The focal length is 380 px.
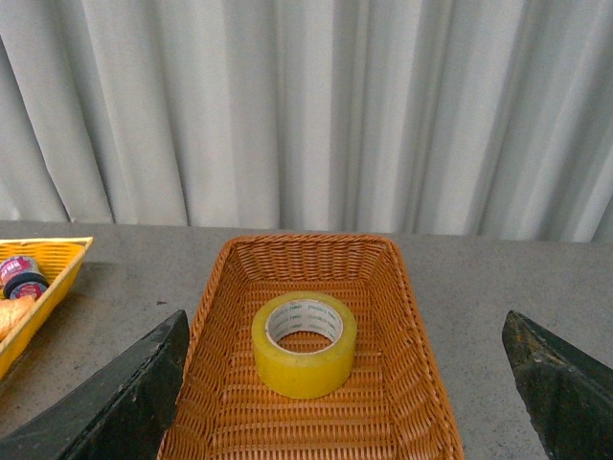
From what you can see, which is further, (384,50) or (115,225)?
(115,225)

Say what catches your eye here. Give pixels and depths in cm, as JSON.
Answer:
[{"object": "brown basket", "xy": [213, 382], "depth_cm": 39.0}, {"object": "tape", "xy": [305, 344], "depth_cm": 45.4}]

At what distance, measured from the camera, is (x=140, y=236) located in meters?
0.690

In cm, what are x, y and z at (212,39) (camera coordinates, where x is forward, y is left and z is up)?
(54.5, 13.7, 28.0)

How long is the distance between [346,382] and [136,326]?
0.281 metres

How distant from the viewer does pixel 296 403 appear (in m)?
0.386

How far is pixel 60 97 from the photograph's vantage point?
589 mm

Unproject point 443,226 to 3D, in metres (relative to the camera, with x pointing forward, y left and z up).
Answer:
(0.715, -0.257, 0.015)

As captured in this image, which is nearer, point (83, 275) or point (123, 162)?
point (83, 275)

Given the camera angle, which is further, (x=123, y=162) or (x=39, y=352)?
(x=123, y=162)

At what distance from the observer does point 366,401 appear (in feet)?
1.279

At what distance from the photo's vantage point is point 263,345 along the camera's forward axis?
0.380 m

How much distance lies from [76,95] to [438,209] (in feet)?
2.123

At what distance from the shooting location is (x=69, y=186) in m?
0.672

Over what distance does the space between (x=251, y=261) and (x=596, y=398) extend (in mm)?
499

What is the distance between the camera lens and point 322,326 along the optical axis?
452 millimetres

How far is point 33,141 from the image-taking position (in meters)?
0.641

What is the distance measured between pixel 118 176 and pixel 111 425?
2.288 feet
